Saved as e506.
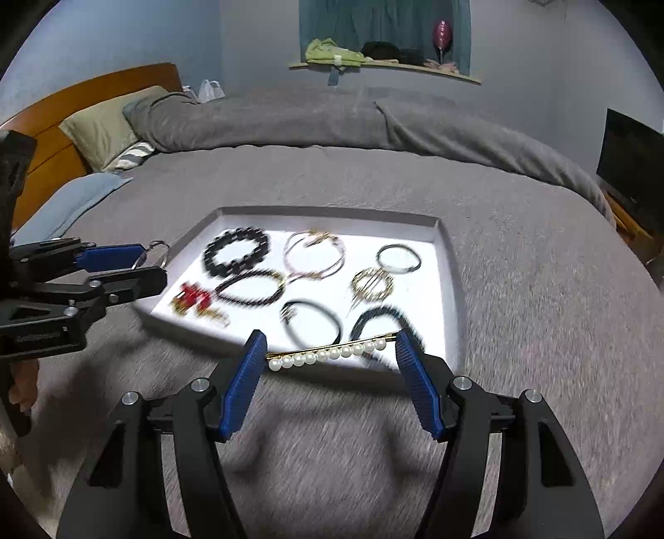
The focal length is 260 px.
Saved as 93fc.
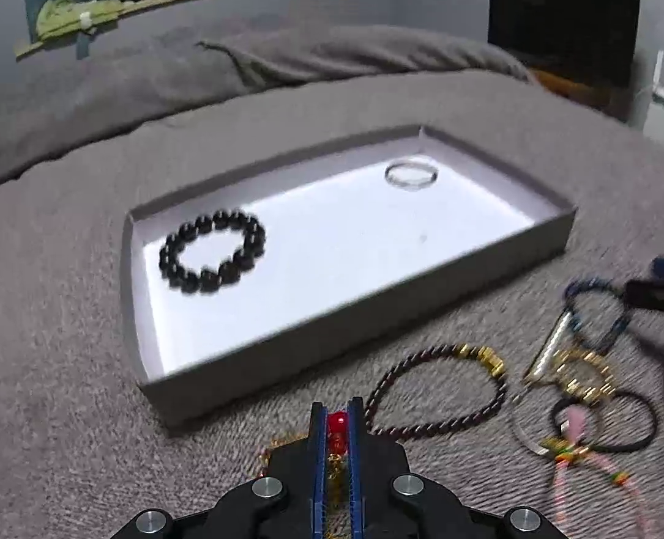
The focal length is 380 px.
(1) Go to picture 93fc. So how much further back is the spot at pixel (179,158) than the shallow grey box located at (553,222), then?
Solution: About 214 millimetres.
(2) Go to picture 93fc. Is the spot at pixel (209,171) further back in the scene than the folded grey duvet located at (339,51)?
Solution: No.
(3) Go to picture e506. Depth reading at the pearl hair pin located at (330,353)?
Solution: About 116 millimetres.
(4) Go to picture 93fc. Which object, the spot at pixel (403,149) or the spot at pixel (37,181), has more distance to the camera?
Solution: The spot at pixel (37,181).
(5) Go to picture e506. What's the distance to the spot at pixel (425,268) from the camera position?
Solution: About 252 millimetres.
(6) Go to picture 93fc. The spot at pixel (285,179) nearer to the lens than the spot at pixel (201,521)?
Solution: No.
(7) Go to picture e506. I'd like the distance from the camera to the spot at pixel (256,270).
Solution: About 266 millimetres.
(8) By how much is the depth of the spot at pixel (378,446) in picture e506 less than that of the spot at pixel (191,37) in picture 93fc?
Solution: 822 millimetres.
